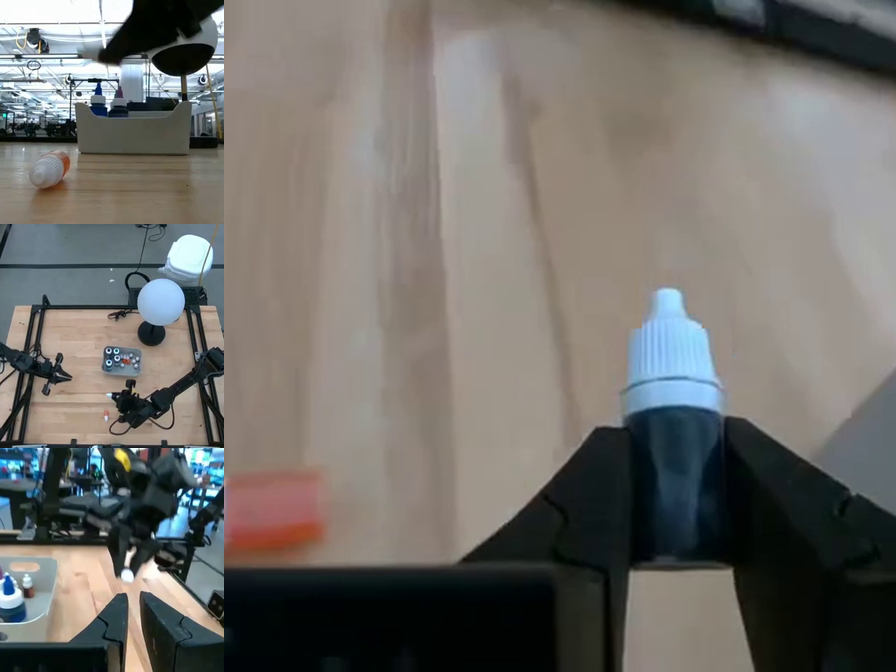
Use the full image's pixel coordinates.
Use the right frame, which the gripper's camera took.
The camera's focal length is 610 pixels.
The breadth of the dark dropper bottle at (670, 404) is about 1.5 cm.
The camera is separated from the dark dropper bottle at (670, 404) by 9.4 cm.
